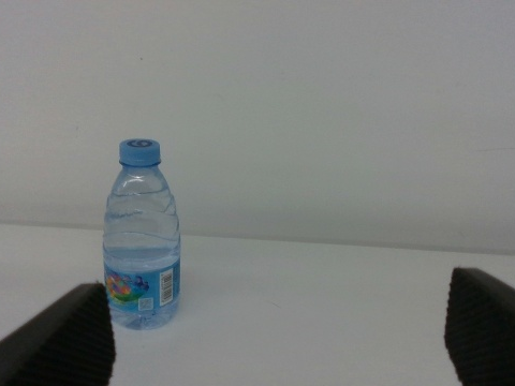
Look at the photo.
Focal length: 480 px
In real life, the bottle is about 16.6 cm long.
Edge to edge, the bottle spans 6.6 cm.
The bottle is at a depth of 41.7 cm.
